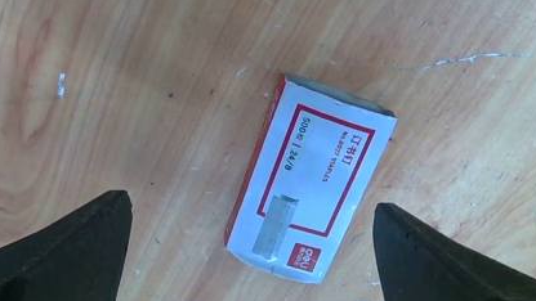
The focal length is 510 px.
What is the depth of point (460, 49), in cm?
16.4
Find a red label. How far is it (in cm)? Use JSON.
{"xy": [304, 255], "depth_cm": 18.0}
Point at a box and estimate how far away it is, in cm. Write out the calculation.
Pixel: (325, 136)
Edge pixels: (251, 161), (358, 201)
Span in pixels = sqrt((358 - 251)^2 + (201 - 161)^2) = 114 px
Real span: about 3.9 cm
Depth = focal length * real span / span in pixels = 510 * 3.9 / 114 = 17.4 cm
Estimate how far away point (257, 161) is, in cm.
17.3
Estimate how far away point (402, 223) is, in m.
0.12
